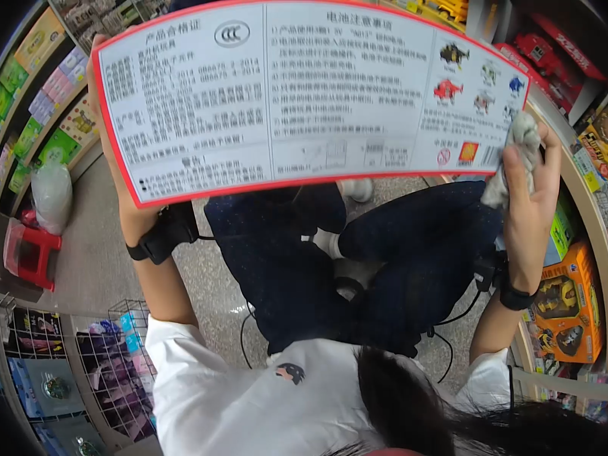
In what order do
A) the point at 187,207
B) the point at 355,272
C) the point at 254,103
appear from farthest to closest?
1. the point at 355,272
2. the point at 187,207
3. the point at 254,103

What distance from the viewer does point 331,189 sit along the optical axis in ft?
1.536

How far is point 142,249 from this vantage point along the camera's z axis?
19.3 centimetres

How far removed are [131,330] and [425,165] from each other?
2.425 feet

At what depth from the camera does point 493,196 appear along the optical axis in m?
0.149

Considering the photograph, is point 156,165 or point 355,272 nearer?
point 156,165

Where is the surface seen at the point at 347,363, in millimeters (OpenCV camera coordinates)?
(65, 210, 313)

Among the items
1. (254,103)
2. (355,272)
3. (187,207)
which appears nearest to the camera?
(254,103)

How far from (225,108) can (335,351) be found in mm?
360

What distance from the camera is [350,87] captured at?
93 mm

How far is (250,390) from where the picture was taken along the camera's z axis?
0.224 metres

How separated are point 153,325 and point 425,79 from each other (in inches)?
15.12

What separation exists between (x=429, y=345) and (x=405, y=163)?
0.648 m

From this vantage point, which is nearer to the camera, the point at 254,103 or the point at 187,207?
the point at 254,103

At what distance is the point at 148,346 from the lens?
0.774 ft

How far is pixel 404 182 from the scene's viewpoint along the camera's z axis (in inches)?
27.69

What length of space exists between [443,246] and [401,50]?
33.3 cm

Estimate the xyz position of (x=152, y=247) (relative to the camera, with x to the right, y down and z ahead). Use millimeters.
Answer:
(-152, 19, 196)

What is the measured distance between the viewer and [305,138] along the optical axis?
10.9 centimetres

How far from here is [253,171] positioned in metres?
0.116

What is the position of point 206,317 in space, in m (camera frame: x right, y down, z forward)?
(-0.319, 0.290, 0.669)

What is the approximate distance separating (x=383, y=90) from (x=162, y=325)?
351 mm
